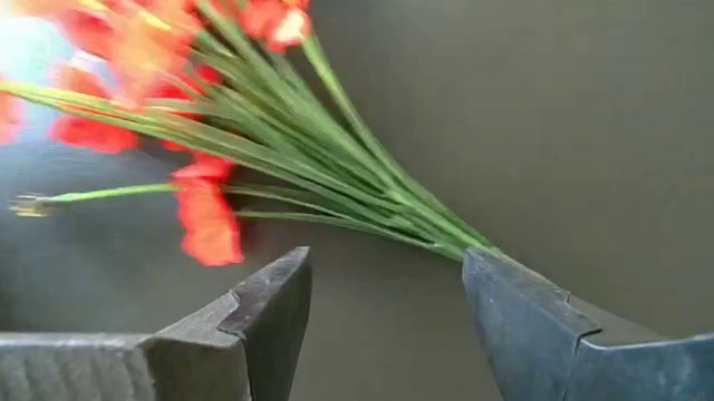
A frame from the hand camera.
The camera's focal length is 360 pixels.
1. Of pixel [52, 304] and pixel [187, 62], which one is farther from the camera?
pixel [52, 304]
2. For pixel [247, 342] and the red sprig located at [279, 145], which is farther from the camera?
red sprig located at [279, 145]
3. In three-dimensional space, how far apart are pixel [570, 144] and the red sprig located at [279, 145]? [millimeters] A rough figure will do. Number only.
116
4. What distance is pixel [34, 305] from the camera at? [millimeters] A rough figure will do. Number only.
161
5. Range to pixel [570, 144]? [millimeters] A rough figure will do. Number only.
146
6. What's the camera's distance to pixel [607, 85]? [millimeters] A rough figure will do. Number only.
144
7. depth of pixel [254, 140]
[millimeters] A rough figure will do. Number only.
137
